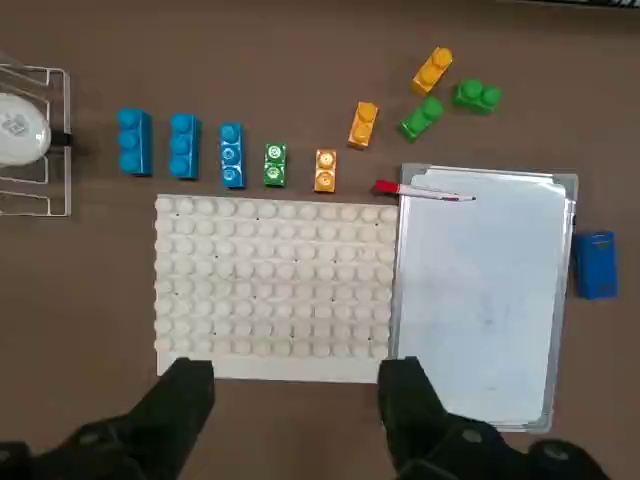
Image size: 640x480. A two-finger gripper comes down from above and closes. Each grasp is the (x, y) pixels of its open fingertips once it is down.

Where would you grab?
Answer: [[448, 90], [496, 108]]

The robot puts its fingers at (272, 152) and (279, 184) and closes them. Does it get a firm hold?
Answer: No

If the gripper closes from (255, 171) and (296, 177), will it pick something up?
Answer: Yes

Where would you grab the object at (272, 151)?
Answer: [[259, 165], [292, 167]]

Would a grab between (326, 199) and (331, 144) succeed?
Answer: Yes

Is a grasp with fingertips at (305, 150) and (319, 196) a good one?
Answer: No

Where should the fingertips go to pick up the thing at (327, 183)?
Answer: [[309, 170], [340, 172]]

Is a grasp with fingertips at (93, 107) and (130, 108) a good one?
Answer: No

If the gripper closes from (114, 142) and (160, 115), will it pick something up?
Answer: Yes

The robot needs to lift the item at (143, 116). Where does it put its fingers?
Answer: [[115, 142], [158, 142]]

